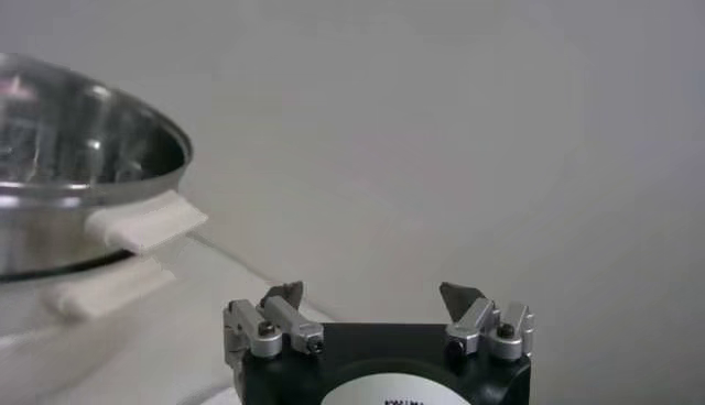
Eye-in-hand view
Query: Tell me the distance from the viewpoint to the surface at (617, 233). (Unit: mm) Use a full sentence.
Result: The range from the camera to the surface at (617, 233) is 440 mm.
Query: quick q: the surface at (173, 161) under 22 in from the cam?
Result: yes
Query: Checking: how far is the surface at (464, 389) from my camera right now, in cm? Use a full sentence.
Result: The distance from the camera to the surface at (464, 389) is 12.9 cm.
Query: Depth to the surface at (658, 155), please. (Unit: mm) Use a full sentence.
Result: Along the camera's viewing axis, the surface at (658, 155) is 408 mm out.
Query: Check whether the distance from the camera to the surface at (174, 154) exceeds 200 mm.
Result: yes
